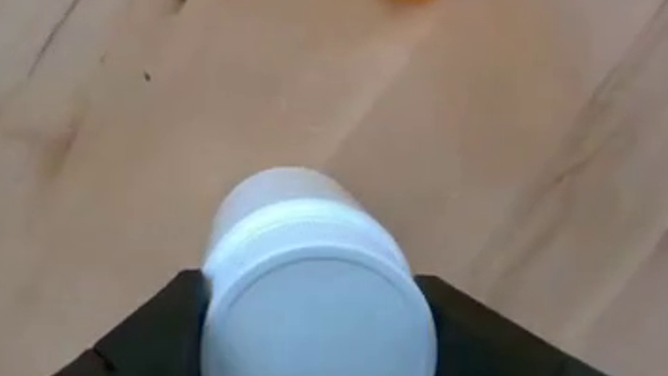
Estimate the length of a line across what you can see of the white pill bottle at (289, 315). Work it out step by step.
True size ≈ 3.3 cm
Edge pixels: (207, 314), (433, 319)
Size in the image = √((433 - 207)² + (319 - 314)²) = 226 px
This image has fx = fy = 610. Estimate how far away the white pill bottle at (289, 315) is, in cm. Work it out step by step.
Depth = focal length × true size / size in the image = 610 × 3.3 / 226 = 8.9 cm
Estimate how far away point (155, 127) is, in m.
0.149
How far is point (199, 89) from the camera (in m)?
0.149
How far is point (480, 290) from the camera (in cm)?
16.7
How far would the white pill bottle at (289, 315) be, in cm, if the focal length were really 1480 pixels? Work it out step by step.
Depth = focal length × true size / size in the image = 1480 × 3.3 / 226 = 21.6 cm
